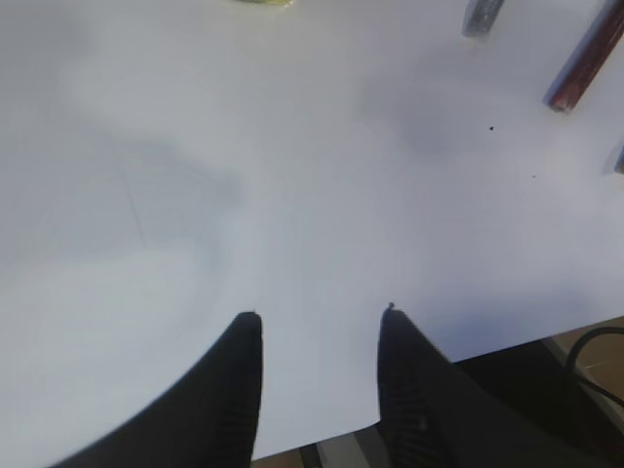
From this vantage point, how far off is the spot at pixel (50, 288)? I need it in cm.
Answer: 27.9
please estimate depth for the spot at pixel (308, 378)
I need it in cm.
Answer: 29.9
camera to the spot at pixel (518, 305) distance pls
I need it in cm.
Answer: 31.1
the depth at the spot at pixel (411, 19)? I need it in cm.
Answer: 29.6
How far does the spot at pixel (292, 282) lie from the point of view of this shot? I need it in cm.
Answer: 29.5
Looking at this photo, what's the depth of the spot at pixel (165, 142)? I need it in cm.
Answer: 28.3
